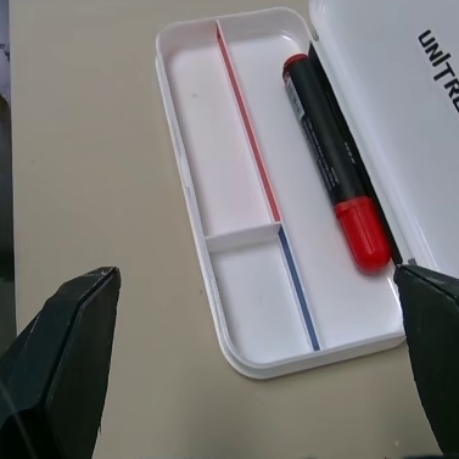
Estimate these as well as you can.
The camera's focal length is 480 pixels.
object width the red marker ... 17mm
